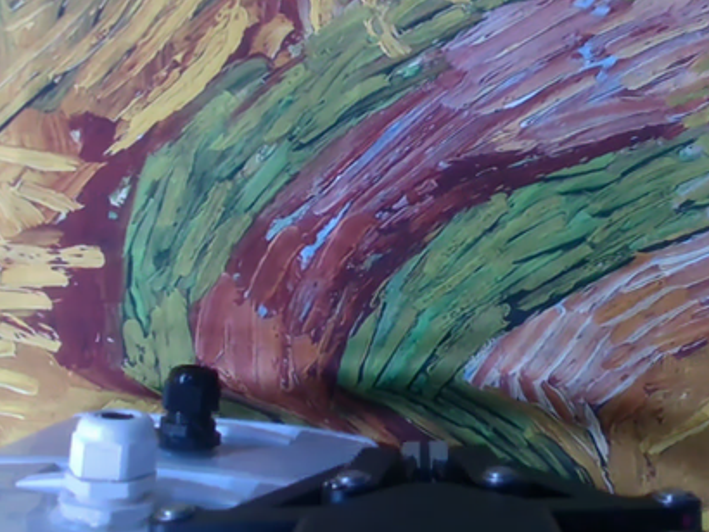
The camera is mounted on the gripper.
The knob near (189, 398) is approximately 22 millimeters in width.
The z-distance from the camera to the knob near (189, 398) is 345 millimeters.
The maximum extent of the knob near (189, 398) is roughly 37 millimeters.
